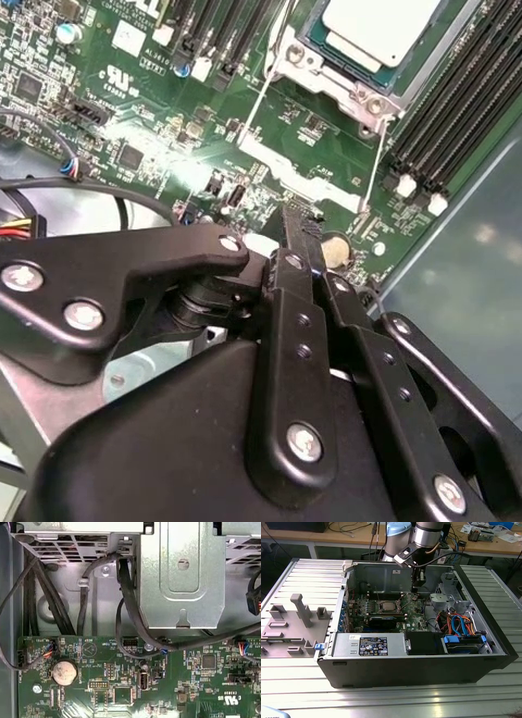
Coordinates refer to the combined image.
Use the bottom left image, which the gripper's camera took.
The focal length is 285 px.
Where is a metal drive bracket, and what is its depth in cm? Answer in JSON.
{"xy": [181, 553], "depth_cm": 15.8}
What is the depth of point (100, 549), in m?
0.199
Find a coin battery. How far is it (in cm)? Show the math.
Pixel: (64, 672)
Opposite edges: (55, 663), (73, 681)
Size in pixels = √((73 − 55)² + (681 − 663)²) = 25 px
Real size ≈ 2.1 cm
Depth = focal length × real size / size in pixels = 285 × 2.1 / 25 = 23.9 cm
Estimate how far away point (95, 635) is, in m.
0.255
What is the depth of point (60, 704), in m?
0.241
